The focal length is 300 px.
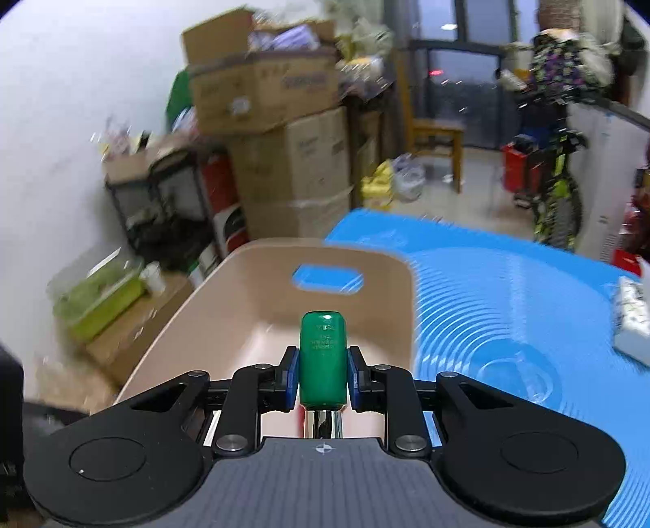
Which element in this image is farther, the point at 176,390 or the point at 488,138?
the point at 488,138

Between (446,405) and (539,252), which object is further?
(539,252)

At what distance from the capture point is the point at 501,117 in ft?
7.223

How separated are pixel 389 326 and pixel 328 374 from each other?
0.694ft

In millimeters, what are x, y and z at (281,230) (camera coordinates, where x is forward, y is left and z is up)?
(976, 153, 176)

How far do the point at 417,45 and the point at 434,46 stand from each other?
0.169 m

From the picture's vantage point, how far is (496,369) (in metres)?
0.305

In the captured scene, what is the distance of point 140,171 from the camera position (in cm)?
68.2

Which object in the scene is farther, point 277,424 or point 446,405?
point 277,424

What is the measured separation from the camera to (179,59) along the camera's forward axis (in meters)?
0.928

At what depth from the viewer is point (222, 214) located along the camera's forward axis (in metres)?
0.986

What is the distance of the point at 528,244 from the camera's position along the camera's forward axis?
0.493m

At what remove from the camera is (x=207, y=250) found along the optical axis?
99.0 cm

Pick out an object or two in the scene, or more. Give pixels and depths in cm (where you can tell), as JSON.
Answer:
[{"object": "white tissue pack", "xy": [630, 321]}, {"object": "bin", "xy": [284, 301], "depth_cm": 35.3}, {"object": "blue mat", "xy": [508, 317], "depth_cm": 36.3}]

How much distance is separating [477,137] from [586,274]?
268.1cm

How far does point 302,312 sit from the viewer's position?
357 mm

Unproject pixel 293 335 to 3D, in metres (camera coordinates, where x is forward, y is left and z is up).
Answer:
(0.367, 0.043, -0.064)

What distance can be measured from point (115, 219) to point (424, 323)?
1.095m
